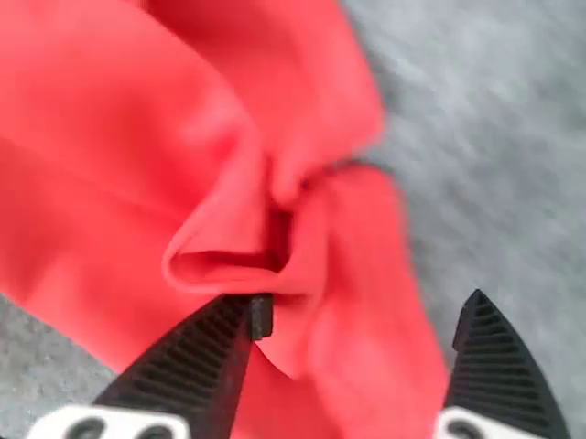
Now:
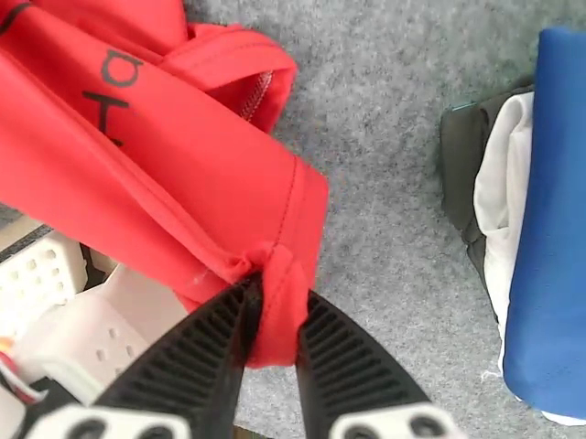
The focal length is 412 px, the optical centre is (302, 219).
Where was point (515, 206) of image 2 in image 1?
out of view
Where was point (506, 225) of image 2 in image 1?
out of view
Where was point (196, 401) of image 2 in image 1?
on the gripper
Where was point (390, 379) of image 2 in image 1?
on the gripper
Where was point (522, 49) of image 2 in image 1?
out of view
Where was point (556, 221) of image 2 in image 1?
out of view
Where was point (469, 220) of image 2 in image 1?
out of view
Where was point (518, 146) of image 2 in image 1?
out of view
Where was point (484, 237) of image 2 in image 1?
out of view
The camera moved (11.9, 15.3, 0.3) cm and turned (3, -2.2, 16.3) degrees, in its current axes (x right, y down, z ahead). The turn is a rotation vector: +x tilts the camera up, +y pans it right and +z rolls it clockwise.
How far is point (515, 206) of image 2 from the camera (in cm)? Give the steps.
In image 1: out of view, so can't triangulate
Depth ≈ 15.7 cm
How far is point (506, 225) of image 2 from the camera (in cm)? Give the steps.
In image 1: out of view, so can't triangulate
Depth ≈ 17.0 cm
